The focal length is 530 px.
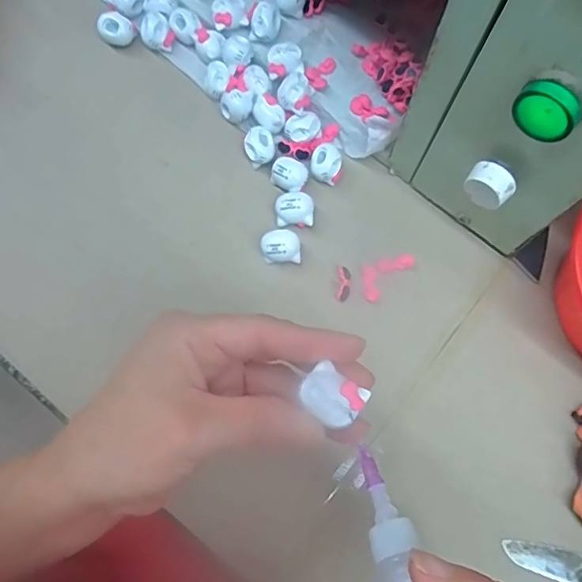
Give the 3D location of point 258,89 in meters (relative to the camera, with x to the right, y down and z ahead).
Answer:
(-0.023, -0.141, 0.375)

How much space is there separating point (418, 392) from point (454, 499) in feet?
0.219

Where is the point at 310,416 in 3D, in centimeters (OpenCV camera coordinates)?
(0.8, 5.0, 21.5)

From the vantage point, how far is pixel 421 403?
1.119 feet

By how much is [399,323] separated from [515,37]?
0.595 ft

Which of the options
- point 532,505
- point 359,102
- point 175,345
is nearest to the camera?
point 175,345

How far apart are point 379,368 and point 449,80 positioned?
0.175m

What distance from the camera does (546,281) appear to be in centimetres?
36.1

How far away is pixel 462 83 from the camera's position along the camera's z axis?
0.900 feet

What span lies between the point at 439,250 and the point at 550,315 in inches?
3.37

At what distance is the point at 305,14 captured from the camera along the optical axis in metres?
0.390

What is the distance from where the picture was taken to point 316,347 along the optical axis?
221mm

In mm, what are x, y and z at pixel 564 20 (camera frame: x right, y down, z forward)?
(108, -107, 210)

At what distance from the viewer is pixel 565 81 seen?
8.88 inches

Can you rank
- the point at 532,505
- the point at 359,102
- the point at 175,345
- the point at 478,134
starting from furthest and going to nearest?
1. the point at 359,102
2. the point at 532,505
3. the point at 478,134
4. the point at 175,345

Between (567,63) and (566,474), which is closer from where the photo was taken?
(567,63)

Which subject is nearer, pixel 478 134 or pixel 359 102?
pixel 478 134

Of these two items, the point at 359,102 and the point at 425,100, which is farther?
the point at 359,102

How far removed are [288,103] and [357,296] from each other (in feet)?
0.462

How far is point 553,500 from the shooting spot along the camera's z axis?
0.330 meters

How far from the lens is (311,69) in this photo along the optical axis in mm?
380

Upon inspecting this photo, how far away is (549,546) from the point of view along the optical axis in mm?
322

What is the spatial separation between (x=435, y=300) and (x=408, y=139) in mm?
106
